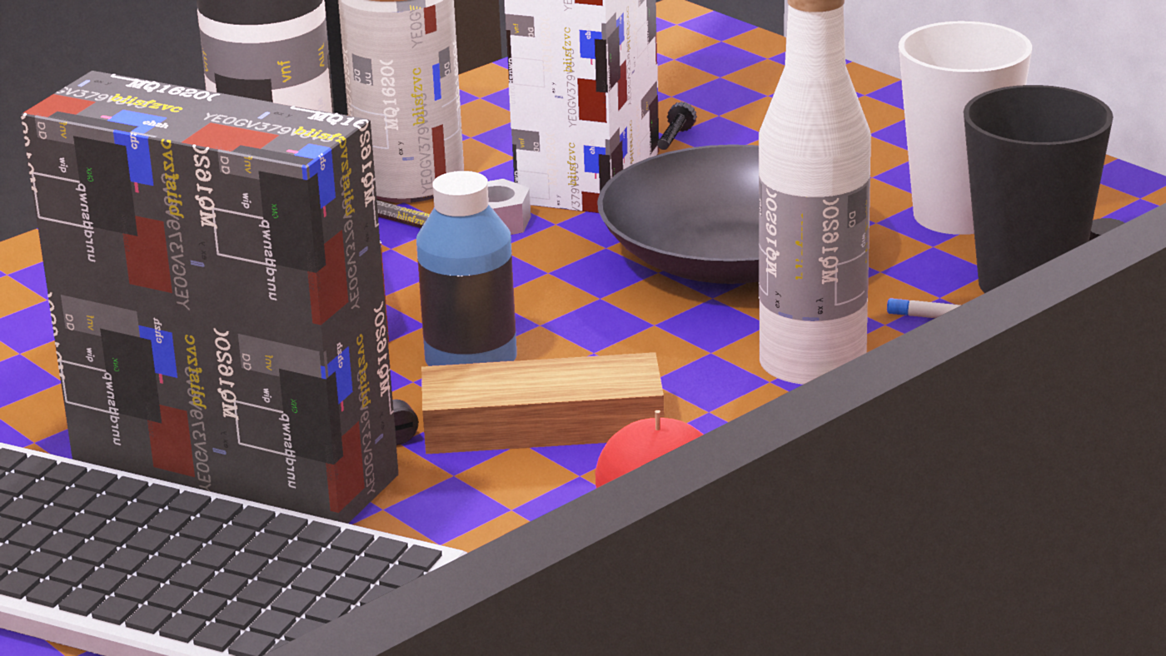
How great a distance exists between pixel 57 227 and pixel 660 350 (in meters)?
0.356

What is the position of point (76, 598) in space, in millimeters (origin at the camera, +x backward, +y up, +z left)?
(-1250, -130, 243)

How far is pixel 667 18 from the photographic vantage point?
1.926 m

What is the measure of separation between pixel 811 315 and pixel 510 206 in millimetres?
262

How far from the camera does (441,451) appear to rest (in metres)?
1.389

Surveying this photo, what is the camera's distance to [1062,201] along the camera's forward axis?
1.471 meters

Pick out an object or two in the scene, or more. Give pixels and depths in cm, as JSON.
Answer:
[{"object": "box", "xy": [216, 290], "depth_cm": 128.8}, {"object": "bolt", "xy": [678, 122], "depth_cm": 172.9}]

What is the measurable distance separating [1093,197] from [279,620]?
0.548 m

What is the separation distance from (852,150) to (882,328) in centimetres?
15.2

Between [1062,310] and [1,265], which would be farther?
[1,265]

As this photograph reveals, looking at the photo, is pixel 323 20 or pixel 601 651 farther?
pixel 323 20

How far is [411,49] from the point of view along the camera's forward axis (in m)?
1.609

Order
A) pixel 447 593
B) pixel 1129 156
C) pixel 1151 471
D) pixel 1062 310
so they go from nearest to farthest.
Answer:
pixel 447 593 → pixel 1062 310 → pixel 1151 471 → pixel 1129 156

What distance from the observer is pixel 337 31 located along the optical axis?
2.821 meters

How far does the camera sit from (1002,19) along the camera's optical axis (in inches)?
74.78

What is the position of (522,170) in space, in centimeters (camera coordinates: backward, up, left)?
(-164.3, 10.0, 3.8)

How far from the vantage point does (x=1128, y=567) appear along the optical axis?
887 mm

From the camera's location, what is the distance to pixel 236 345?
4.260 feet
